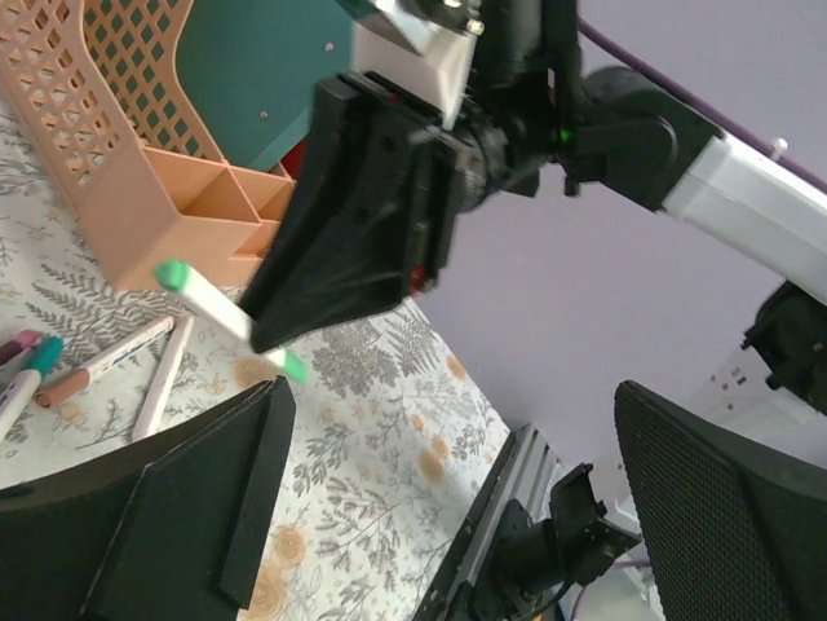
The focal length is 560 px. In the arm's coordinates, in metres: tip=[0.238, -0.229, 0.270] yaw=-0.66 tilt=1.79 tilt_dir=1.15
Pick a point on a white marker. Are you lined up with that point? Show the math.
White marker: pixel (155, 397)
Spot straight below the gripper: below the picture
Offset right in the picture ~ -0.028 m
Offset up in the picture ~ 0.177 m
Picture right, in the arm's axes = (cos(yaw), sin(yaw)) = (cos(-0.66), sin(-0.66)) = (0.790, -0.613)
Picture up, in the arm's axes = (-sin(yaw), cos(yaw)) = (0.613, 0.790)
Move = offset right * picture right + offset up * picture up = -0.028 * (0.790, -0.613) + 0.177 * (0.613, 0.790) = (0.086, 0.157) m
New position = tip + move = (0.238, -0.229) + (0.086, 0.157) = (0.324, -0.072) m
Length of the move = sqrt(0.086**2 + 0.157**2) = 0.179 m
Lined up (within 0.02 m)? 0.179 >= 0.02, so no
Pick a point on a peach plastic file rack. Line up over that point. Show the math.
Peach plastic file rack: pixel (79, 54)
Spot straight below the gripper: below the picture
Offset right in the picture ~ -0.223 m
Offset up in the picture ~ 0.330 m
Picture right, in the arm's axes = (cos(yaw), sin(yaw)) = (cos(-0.66), sin(-0.66)) = (0.790, -0.613)
Picture up, in the arm's axes = (-sin(yaw), cos(yaw)) = (0.613, 0.790)
Move = offset right * picture right + offset up * picture up = -0.223 * (0.790, -0.613) + 0.330 * (0.613, 0.790) = (0.026, 0.397) m
New position = tip + move = (0.238, -0.229) + (0.026, 0.397) = (0.264, 0.168) m
Length of the move = sqrt(0.026**2 + 0.397**2) = 0.398 m
Lined up already (within 0.02 m)? 0.398 >= 0.02, so no
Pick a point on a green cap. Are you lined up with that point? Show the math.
Green cap: pixel (45, 355)
Spot straight below the gripper: below the picture
Offset right in the picture ~ -0.095 m
Offset up in the picture ~ 0.154 m
Picture right, in the arm's axes = (cos(yaw), sin(yaw)) = (cos(-0.66), sin(-0.66)) = (0.790, -0.613)
Picture up, in the arm's axes = (-sin(yaw), cos(yaw)) = (0.613, 0.790)
Move = offset right * picture right + offset up * picture up = -0.095 * (0.790, -0.613) + 0.154 * (0.613, 0.790) = (0.019, 0.180) m
New position = tip + move = (0.238, -0.229) + (0.019, 0.180) = (0.257, -0.049) m
Length of the move = sqrt(0.019**2 + 0.180**2) = 0.181 m
Lined up (within 0.02 m)? 0.181 >= 0.02, so no
